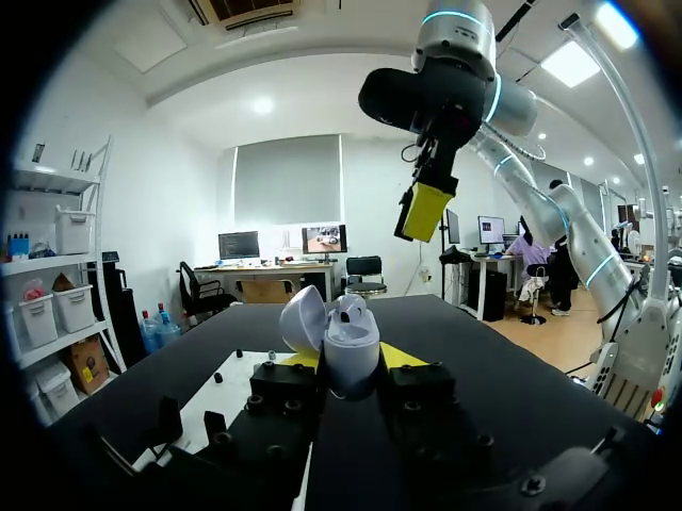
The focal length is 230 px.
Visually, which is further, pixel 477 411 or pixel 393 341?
pixel 393 341

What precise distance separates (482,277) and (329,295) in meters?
1.661

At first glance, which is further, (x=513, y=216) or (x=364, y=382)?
(x=513, y=216)

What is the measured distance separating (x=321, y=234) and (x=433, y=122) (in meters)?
2.538

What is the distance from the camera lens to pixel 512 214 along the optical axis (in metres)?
2.690

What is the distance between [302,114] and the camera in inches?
86.93

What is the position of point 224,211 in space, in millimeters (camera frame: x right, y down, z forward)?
(-1813, -693, 2783)

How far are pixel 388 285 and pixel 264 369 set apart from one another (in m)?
2.901

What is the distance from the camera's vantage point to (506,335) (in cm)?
162.8

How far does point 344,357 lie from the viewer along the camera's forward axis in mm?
86

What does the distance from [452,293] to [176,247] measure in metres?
3.361

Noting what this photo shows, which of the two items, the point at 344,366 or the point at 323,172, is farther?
the point at 323,172

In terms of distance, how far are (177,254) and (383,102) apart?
8.700 feet

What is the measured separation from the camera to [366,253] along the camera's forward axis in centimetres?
288.4

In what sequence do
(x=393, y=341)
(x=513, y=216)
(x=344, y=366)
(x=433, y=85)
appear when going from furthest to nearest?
(x=513, y=216) → (x=393, y=341) → (x=433, y=85) → (x=344, y=366)

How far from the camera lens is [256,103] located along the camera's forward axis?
183.8 centimetres

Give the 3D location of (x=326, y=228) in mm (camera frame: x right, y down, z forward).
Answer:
(-294, -373, 2622)

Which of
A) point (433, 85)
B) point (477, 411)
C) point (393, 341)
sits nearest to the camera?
point (433, 85)

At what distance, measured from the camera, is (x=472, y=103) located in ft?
0.433

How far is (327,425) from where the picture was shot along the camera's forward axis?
184 mm

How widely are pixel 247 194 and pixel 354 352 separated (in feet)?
10.515

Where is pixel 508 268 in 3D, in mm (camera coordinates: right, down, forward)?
(2297, 130, 2700)

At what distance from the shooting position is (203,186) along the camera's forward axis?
240.7 centimetres
